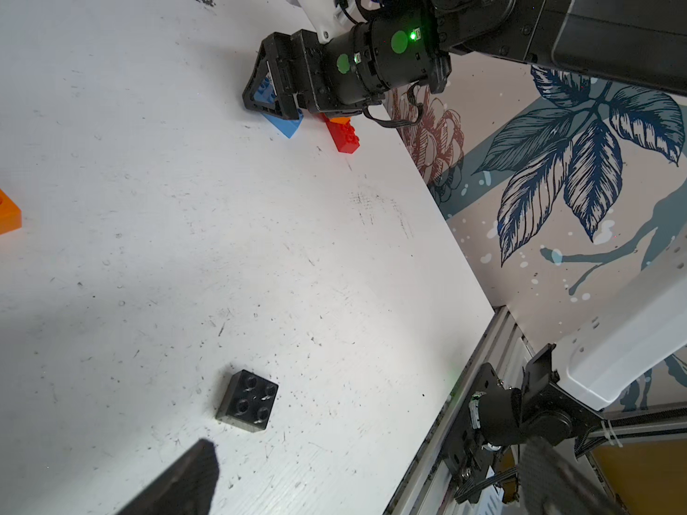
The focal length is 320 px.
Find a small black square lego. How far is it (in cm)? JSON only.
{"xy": [249, 398], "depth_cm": 22.8}
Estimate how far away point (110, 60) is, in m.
0.273
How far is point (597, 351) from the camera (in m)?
0.306
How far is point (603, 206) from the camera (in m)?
0.538
